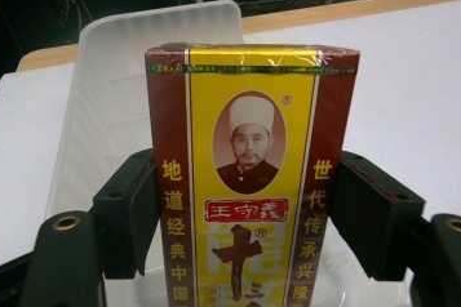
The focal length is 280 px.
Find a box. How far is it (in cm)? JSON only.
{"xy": [249, 101], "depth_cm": 7.5}
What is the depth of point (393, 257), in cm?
6.7
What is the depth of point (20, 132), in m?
0.268
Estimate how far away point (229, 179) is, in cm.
8.4
